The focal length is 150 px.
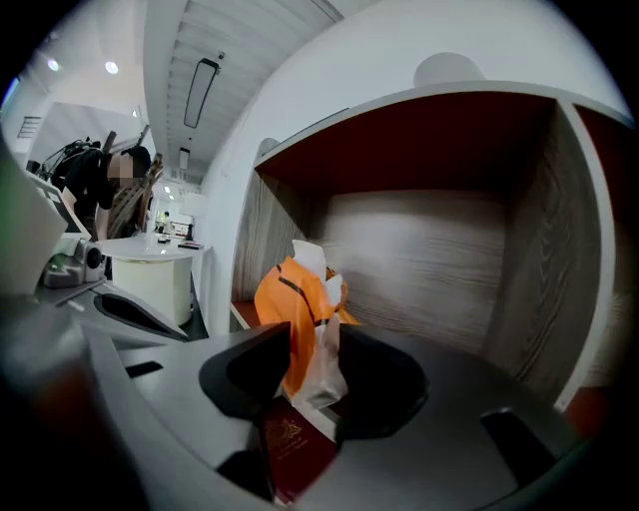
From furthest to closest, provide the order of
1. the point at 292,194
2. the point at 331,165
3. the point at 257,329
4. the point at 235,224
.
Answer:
the point at 235,224
the point at 292,194
the point at 331,165
the point at 257,329

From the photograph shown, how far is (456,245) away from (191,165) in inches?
213.13

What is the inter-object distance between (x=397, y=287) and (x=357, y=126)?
18.0cm

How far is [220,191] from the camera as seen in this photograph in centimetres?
106.3

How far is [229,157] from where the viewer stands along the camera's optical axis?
1102 mm

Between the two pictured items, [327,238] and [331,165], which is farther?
[327,238]

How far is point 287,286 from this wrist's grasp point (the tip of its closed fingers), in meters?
0.036

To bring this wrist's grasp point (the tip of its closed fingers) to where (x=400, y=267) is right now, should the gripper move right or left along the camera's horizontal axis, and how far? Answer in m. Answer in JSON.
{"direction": "right", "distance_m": 0.113}

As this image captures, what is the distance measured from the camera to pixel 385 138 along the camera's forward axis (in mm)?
101

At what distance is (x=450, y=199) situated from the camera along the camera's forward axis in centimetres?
14.1

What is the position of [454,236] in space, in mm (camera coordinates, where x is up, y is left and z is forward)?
(19, -156, 138)

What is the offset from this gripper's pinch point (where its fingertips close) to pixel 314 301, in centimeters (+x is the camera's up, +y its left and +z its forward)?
(1.6, -0.4, 0.3)

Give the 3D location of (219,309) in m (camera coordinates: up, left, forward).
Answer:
(-0.316, 0.545, 0.717)

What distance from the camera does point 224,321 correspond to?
642 millimetres

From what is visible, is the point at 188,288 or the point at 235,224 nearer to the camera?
the point at 235,224

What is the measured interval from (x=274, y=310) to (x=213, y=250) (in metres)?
1.069

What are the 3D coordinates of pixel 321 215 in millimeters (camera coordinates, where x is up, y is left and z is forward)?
(70, -7, 276)

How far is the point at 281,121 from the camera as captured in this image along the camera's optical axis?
48.2 centimetres

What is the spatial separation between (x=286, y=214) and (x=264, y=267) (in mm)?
97

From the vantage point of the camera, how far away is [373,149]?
0.119m

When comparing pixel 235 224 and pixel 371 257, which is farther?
pixel 235 224

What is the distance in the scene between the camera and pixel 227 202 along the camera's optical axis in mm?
813

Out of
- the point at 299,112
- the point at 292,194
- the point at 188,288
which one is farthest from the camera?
the point at 188,288

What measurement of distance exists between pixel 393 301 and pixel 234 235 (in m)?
0.667

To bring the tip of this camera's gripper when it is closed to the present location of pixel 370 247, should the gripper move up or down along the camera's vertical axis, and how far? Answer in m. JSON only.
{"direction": "up", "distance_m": 0.061}

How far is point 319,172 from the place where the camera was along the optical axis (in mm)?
187

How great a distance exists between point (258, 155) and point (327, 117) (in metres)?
0.138
